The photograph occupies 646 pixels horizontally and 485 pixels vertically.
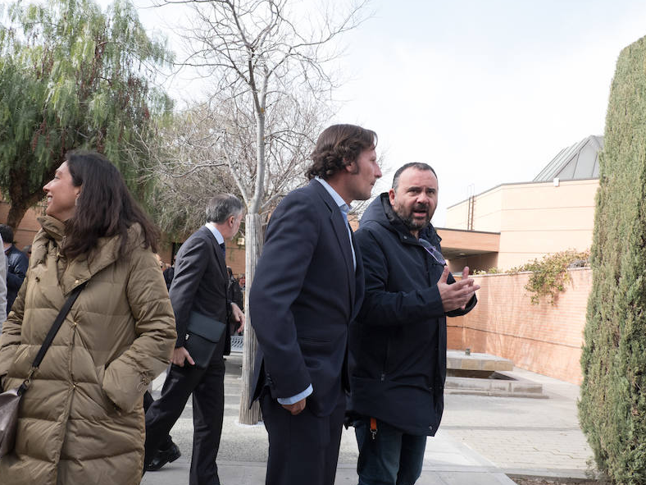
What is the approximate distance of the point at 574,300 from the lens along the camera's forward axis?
13.3 metres

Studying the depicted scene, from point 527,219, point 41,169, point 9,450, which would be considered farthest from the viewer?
point 527,219

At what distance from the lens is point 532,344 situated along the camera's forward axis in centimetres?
1515

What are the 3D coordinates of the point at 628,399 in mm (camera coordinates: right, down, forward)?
(2206, 1131, 4106)

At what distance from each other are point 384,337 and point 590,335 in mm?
2761

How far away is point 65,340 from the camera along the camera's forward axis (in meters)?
2.14

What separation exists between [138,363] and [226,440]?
3.36m

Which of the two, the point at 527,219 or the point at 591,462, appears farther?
the point at 527,219

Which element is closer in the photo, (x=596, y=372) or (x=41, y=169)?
(x=596, y=372)

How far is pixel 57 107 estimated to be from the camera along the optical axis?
1392 centimetres

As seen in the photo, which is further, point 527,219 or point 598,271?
point 527,219

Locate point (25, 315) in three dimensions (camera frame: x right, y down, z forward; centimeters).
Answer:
(-121, 30, 225)

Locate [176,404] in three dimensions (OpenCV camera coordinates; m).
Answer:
(-0.98, 1.08, 3.74)

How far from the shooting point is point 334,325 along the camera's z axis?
2.28 meters

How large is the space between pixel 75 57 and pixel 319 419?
14.9 meters

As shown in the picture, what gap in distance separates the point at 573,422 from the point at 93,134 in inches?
509

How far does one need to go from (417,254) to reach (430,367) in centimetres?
60

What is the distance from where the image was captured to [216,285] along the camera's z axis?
3.99 m

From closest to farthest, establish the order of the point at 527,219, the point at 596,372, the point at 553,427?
the point at 596,372
the point at 553,427
the point at 527,219

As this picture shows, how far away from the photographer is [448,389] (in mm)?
9897

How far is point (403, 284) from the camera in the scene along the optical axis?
9.54 feet

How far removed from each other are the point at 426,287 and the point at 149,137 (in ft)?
44.6

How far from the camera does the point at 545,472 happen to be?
508cm
